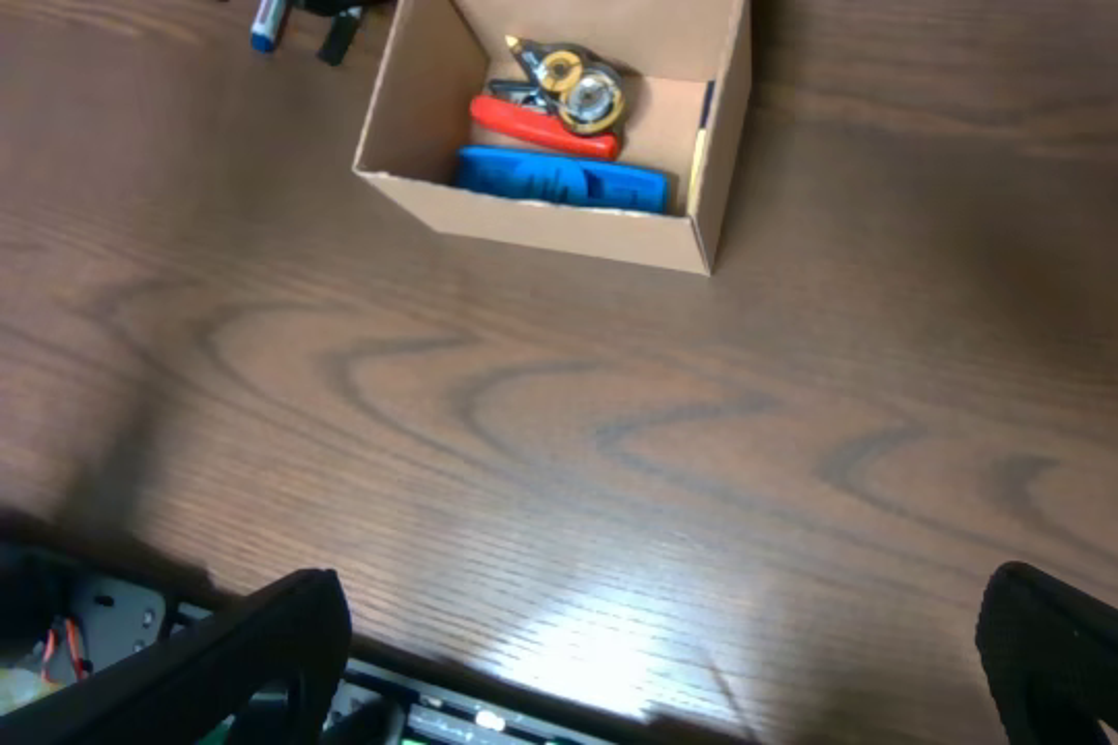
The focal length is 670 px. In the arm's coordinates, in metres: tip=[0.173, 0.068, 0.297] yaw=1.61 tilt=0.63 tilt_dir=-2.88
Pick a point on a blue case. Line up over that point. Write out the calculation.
Blue case: at (499, 172)
Spot straight below the gripper: (743, 522)
Error right in the image: about -0.151 m
Error up in the image: about 0.219 m
Image right, in the arm's axes = (cos(yaw), sin(yaw)) = (cos(1.61), sin(1.61)) = (-0.039, 0.999)
Image up, in the arm's axes = (-sin(yaw), cos(yaw)) = (-0.999, -0.039)
Move = error right * image right + error up * image up = -0.151 * (-0.039, 0.999) + 0.219 * (-0.999, -0.039) = (-0.213, -0.159) m
New position = tip + move = (0.173, 0.068) + (-0.213, -0.159) = (-0.040, -0.091) m
Distance to move = sqrt((-0.213)^2 + (-0.159)^2) = 0.266 m
Lined up before moving (within 0.02 m)? 0.266 >= 0.02, so no
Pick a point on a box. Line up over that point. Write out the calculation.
Box: at (673, 42)
Spot straight below the gripper: (743, 522)
Error right in the image: about -0.035 m
Error up in the image: about 0.289 m
Image right, in the arm's axes = (cos(yaw), sin(yaw)) = (cos(1.61), sin(1.61)) = (-0.039, 0.999)
Image up, in the arm's axes = (-sin(yaw), cos(yaw)) = (-0.999, -0.039)
Move = error right * image right + error up * image up = -0.035 * (-0.039, 0.999) + 0.289 * (-0.999, -0.039) = (-0.287, -0.046) m
New position = tip + move = (0.173, 0.068) + (-0.287, -0.046) = (-0.114, 0.022) m
Distance to move = sqrt((-0.287)^2 + (-0.046)^2) = 0.291 m
Lined up before moving (within 0.02 m)? 0.291 >= 0.02, so no
